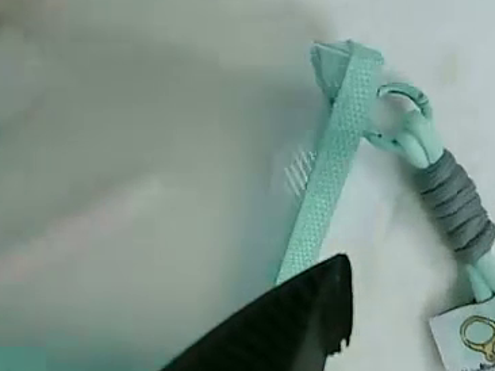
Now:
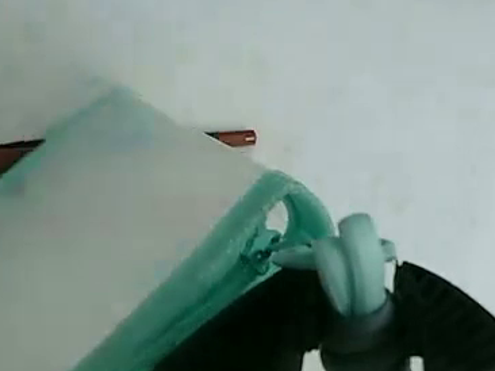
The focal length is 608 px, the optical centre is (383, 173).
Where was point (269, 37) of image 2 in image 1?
out of view
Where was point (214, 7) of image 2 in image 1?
out of view
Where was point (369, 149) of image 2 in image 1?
out of view
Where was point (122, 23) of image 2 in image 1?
out of view
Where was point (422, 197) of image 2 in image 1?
out of view
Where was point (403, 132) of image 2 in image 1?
out of view
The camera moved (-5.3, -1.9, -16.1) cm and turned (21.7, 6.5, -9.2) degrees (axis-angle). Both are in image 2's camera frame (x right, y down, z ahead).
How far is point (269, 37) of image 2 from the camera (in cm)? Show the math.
Same point in image 1: out of view, so can't triangulate
Depth by eye: about 37.3 cm
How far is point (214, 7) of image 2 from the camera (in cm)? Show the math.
Same point in image 1: out of view, so can't triangulate
Depth by eye: about 36.7 cm
